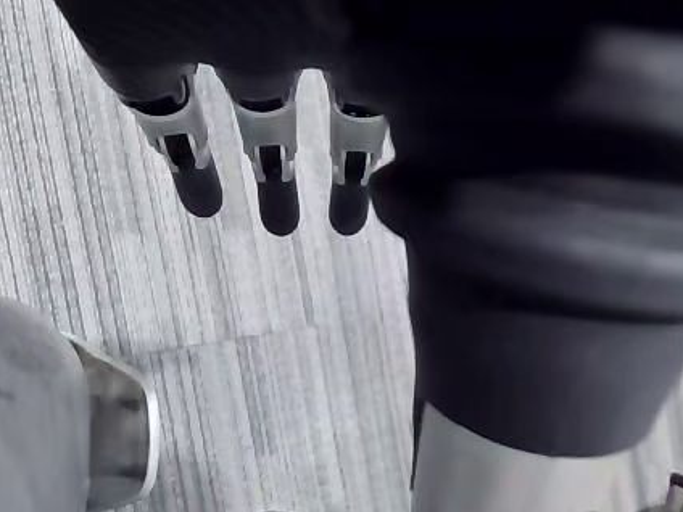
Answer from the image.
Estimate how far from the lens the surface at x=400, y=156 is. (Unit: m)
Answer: About 0.072 m.
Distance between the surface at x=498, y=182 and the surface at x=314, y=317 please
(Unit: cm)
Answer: I'd say 48.0 cm.
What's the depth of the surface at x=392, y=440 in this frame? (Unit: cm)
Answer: Roughly 55.8 cm from the viewpoint.
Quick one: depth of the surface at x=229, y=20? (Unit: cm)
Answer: Its depth is about 8.3 cm.
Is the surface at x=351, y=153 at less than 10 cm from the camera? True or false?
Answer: false
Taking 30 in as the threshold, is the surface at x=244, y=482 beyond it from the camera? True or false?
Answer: false
